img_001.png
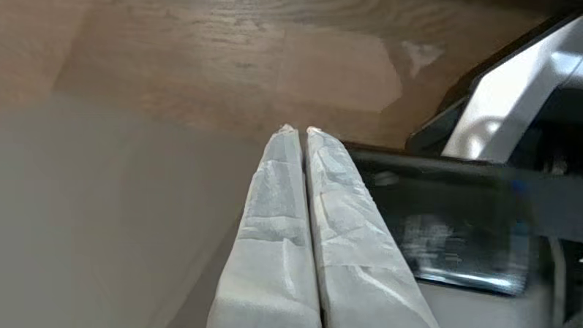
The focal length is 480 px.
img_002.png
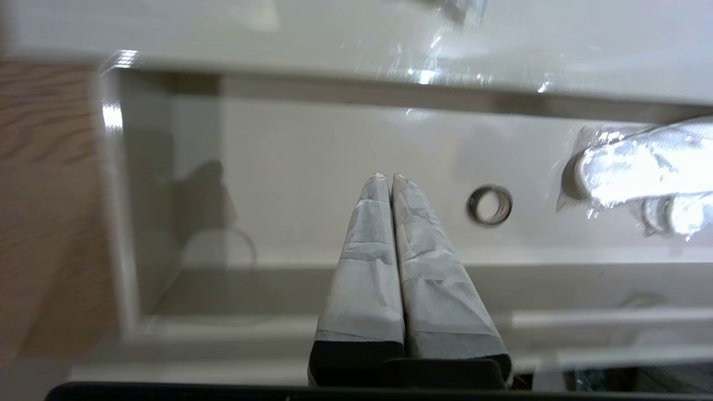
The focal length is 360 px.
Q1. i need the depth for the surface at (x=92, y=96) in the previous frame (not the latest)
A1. about 1106 millimeters

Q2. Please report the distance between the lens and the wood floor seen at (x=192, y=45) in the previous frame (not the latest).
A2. about 1006 millimeters

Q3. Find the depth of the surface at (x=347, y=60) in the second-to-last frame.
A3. about 948 millimeters

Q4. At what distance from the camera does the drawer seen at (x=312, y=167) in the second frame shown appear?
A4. about 541 millimeters

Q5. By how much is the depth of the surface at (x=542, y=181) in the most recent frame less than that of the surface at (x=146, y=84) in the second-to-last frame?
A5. 467 millimeters

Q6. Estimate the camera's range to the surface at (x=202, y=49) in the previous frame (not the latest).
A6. about 1003 millimeters

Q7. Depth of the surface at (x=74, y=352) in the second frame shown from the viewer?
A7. about 961 millimeters

